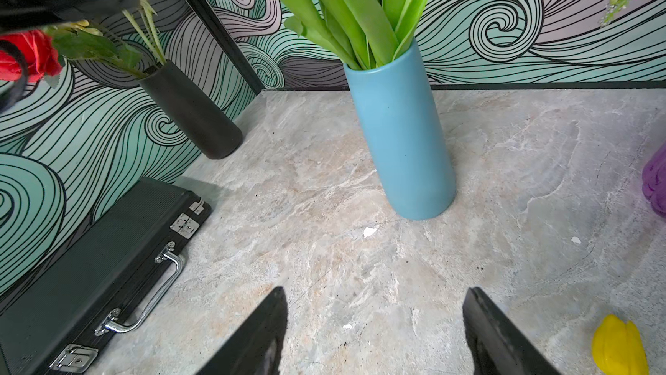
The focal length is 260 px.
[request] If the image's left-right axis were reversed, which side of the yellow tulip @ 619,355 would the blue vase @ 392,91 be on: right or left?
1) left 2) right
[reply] 2
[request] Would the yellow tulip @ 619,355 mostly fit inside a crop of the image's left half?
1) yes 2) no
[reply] 2
